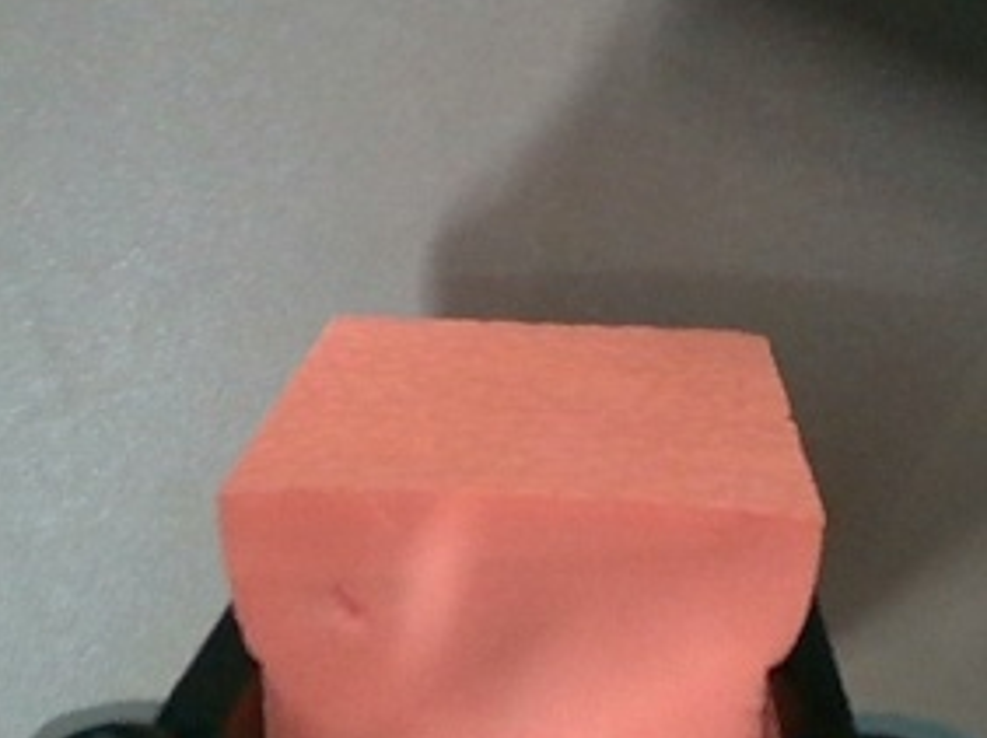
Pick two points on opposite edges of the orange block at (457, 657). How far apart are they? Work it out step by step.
Actual size ≈ 5.2 cm
Edge pixels: (257, 657), (782, 657)
Apparent size = 782 − 257 = 525 px
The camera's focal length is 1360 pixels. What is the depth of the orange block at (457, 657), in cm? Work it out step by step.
Depth = focal length × actual size ÷ apparent size = 1360 × 5.2 ÷ 525 = 13.5 cm
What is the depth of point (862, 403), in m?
0.201
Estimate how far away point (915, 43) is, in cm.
18.9
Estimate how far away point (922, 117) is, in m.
0.192
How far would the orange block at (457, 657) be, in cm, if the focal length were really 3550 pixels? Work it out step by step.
Depth = focal length × actual size ÷ apparent size = 3550 × 5.2 ÷ 525 = 35.2 cm
